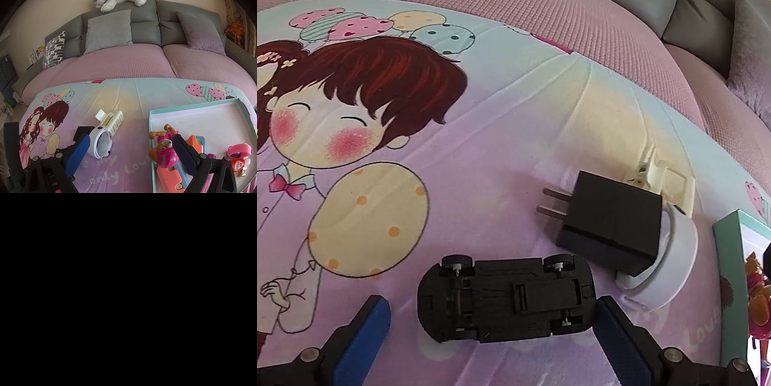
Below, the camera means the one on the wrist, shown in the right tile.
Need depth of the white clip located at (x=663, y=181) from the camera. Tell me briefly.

Roughly 6.0 inches from the viewpoint.

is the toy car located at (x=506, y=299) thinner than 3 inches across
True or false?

True.

